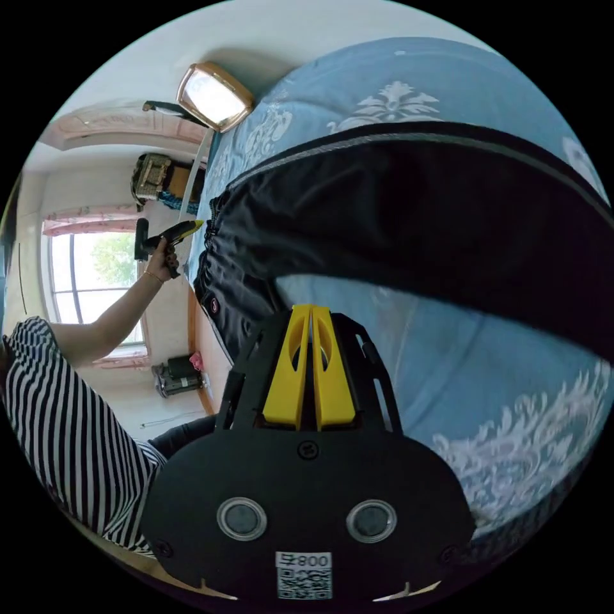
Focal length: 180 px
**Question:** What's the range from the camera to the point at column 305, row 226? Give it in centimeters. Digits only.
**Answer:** 25.3

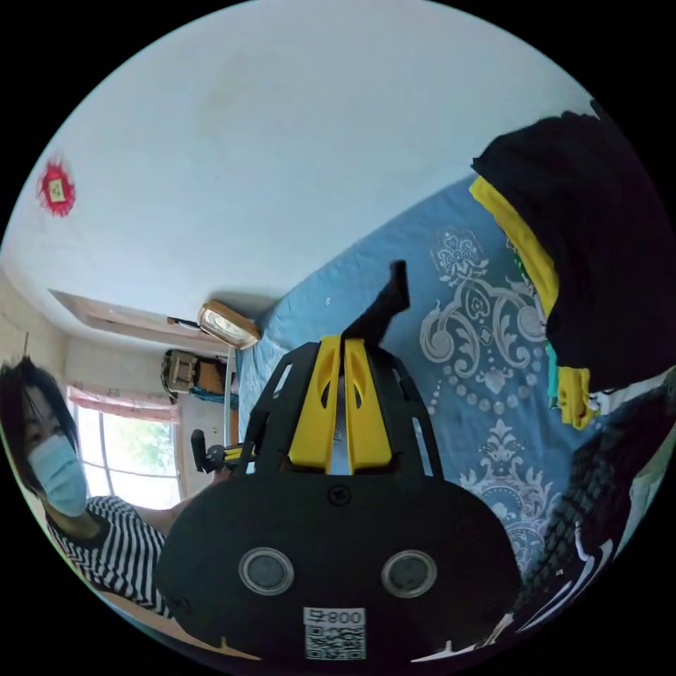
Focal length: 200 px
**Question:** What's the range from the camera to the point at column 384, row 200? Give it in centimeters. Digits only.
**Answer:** 36.5

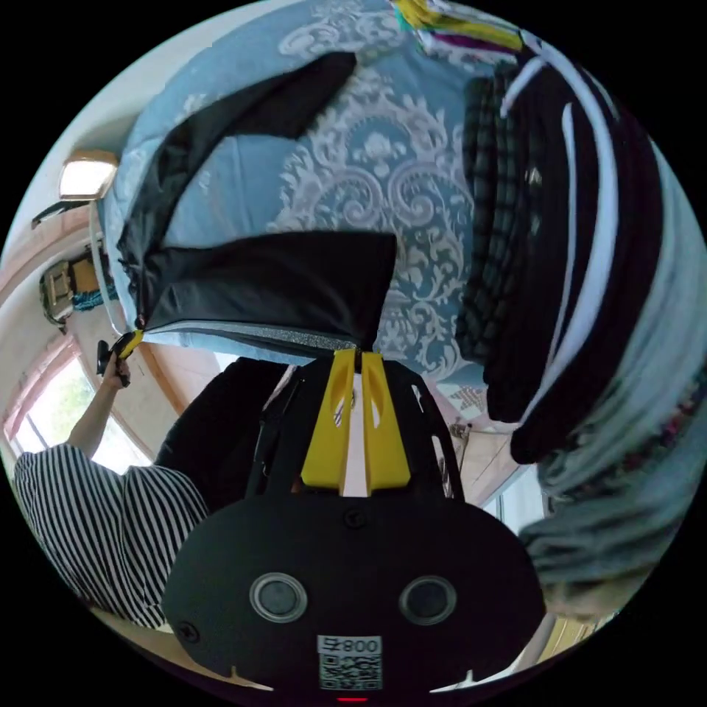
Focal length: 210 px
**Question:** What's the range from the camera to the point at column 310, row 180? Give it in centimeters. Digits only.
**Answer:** 22.5

